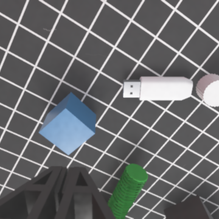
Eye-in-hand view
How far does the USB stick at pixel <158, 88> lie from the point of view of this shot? 151 mm
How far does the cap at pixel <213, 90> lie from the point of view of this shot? 147 mm
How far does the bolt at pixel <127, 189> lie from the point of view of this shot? 174 mm
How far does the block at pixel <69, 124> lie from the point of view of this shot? 142 mm
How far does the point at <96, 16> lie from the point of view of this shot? 137 mm
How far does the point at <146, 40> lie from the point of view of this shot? 144 mm
